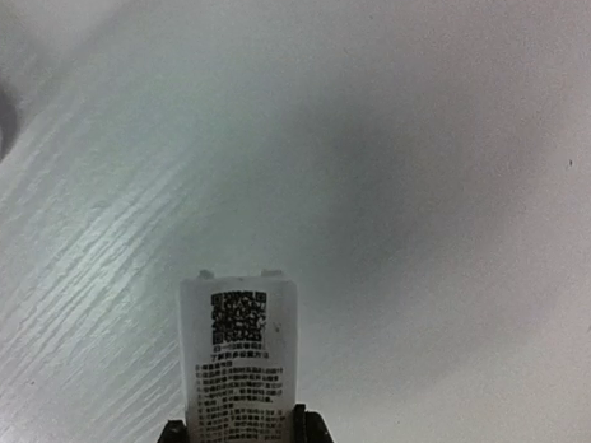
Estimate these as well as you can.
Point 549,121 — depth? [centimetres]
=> 11.9 centimetres
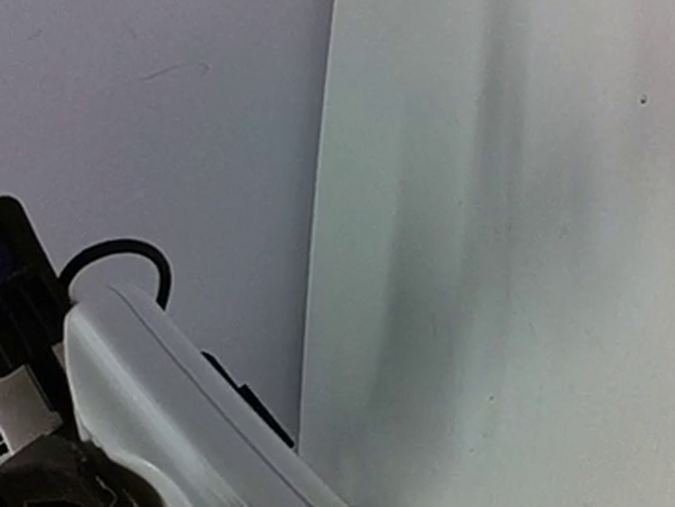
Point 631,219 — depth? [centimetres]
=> 29.9 centimetres
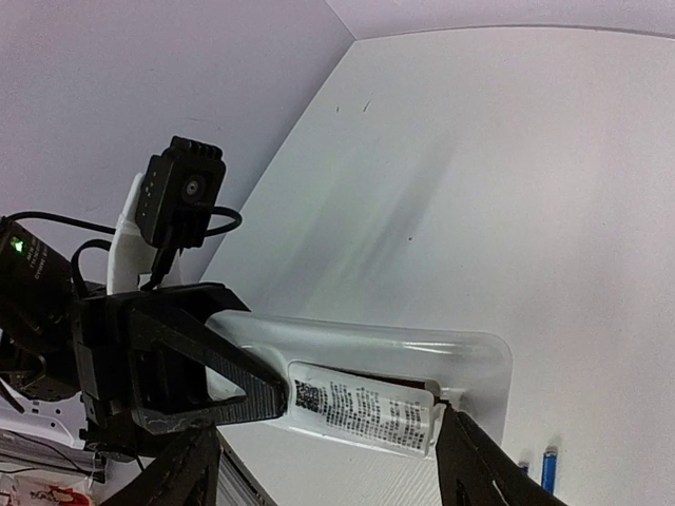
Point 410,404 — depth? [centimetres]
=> 10.7 centimetres
